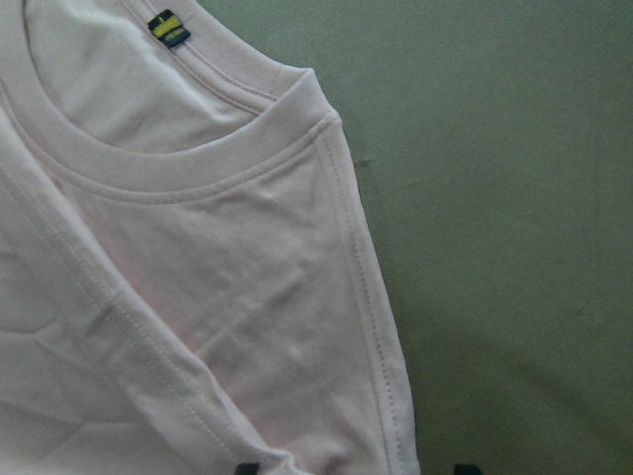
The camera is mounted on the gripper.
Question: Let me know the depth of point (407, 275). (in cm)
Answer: It's roughly 16.5 centimetres from the lens.

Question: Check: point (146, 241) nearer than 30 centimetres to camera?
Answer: yes

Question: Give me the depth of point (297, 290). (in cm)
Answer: It's roughly 16.8 centimetres from the lens.

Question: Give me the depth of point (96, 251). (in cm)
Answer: The camera is 17.8 centimetres from point (96, 251).

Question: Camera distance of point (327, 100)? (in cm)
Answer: Close to 17.9 centimetres.

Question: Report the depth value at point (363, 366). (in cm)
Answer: About 16.1 centimetres.

